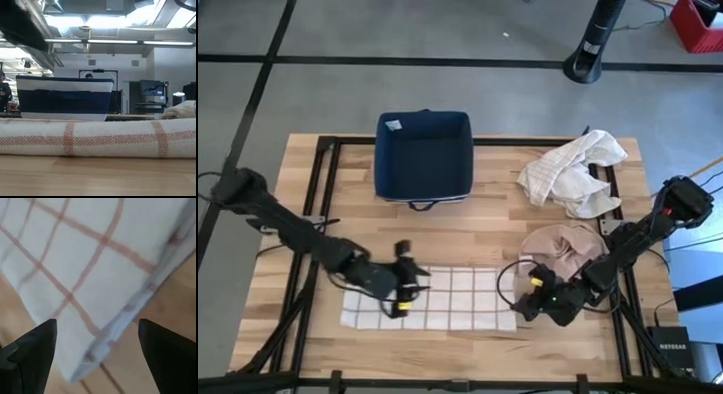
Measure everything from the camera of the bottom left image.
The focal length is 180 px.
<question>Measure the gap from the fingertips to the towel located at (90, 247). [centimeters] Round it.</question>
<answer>8 cm.</answer>
